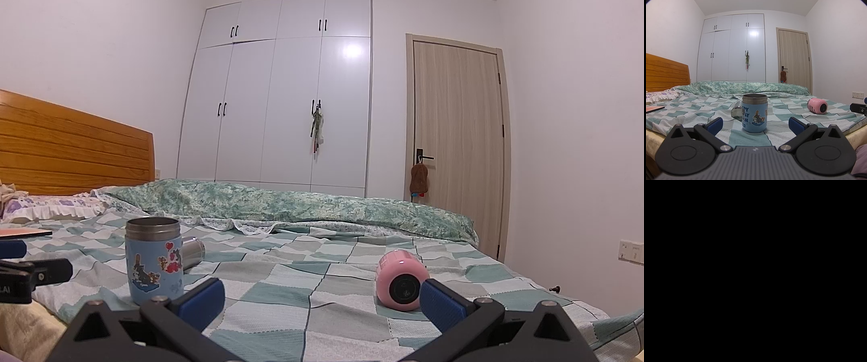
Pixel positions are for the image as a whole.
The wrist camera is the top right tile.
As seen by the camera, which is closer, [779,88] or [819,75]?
[779,88]

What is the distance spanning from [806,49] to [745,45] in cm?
153.1

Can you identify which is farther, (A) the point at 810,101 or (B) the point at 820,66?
(B) the point at 820,66

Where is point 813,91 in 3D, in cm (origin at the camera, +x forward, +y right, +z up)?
(229.7, 140.4, 2.3)

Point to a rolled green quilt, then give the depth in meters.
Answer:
(742, 88), 1.173 meters

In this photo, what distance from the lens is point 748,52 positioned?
2.233 metres

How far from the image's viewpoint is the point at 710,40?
2182 mm

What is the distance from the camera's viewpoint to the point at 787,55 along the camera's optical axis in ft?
7.418

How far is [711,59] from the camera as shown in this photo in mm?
2218

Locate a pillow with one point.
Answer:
(661, 95)

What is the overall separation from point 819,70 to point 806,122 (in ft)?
7.068

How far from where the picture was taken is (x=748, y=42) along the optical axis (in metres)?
2.216

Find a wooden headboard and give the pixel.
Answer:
[667,74]

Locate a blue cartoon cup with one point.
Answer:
(754, 113)

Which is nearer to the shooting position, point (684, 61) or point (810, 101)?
point (810, 101)

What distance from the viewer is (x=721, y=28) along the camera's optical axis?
2.166 m

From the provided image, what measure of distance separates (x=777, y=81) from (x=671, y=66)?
214.7 cm

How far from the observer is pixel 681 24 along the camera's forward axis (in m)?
1.284

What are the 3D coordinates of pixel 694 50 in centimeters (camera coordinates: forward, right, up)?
(200.4, -149.5, 98.7)

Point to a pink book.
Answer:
[654, 108]

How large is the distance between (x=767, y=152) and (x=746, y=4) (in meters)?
2.967

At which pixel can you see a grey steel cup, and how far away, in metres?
[736, 112], 0.402 metres

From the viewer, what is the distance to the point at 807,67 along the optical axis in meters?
2.291
